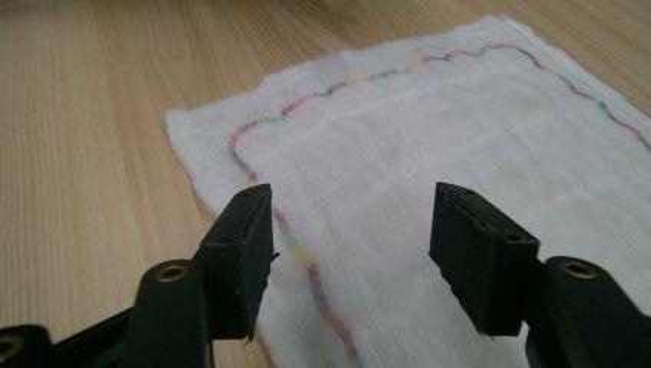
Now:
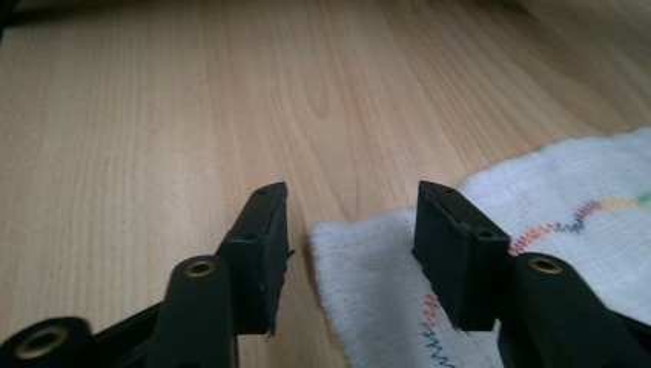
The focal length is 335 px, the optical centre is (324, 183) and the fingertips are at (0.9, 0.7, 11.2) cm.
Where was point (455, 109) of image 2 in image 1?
[266, 47]
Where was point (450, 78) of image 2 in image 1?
[265, 30]
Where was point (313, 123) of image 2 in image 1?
[172, 64]
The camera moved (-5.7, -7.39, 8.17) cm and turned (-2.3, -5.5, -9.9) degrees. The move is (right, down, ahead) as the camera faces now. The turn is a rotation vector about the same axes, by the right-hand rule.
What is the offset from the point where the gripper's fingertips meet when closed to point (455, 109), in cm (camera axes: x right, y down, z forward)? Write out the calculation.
Match in image 1: (266, 47)
Lens distortion: small
Corrected for the turn = (266, 47) rotated by (2.3, 5.5, 9.9) degrees = (323, 27)
Disparity in x = 323 − 455 = -132 px
Pixels from centre = 323 − 324 = -1 px
Depth = (focal length × move right − pixels from centre × move ahead) ÷ disparity = (335 × (-5.7) − (-1) × 8.17) ÷ (-132) = (-1909.5 − (-8.17)) ÷ (-132) = -1901.33 ÷ (-132) = 14.4 cm
Right of the camera = (x − centre x) × depth ÷ focal length = (455 − 324) × 14.4 ÷ 335 = 5.6 cm
Down from the camera = (y − centre y) × depth ÷ focal length = (109 − 183) × 14.4 ÷ 335 = -3.2 cm
From the fingertips = (right, down, depth) − fingertips = (5.6, -3.2, 14.4) − (0.9, 0.7, 11.2) = (4.7, -3.9, 3.2) cm
Would the fingertips close on that exact spot? no
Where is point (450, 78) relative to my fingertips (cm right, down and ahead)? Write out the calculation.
Match in image 1: (265, 30)
Lens distortion: small
Corrected for the turn = (265, 30) rotated by (2.3, 5.5, 9.9) degrees = (325, 10)
Disparity in x = 325 − 450 = -125 px
Pixels from centre = 325 − 324 = 1 px
Depth = (focal length × move right − pixels from centre × move ahead) ÷ disparity = (335 × (-5.7) − 1 × 8.17) ÷ (-125) = (-1909.5 − 8.17) ÷ (-125) = -1917.67 ÷ (-125) = 15.3 cm
Right of the camera = (x − centre x) × depth ÷ focal length = (450 − 324) × 15.3 ÷ 335 = 5.8 cm
Down from the camera = (y − centre y) × depth ÷ focal length = (78 − 183) × 15.3 ÷ 335 = -4.8 cm
From the fingertips = (right, down, depth) − fingertips = (5.8, -4.8, 15.3) − (0.9, 0.7, 11.2) = (4.9, -5.5, 4.1) cm
Would the fingertips close on that exact spot? no
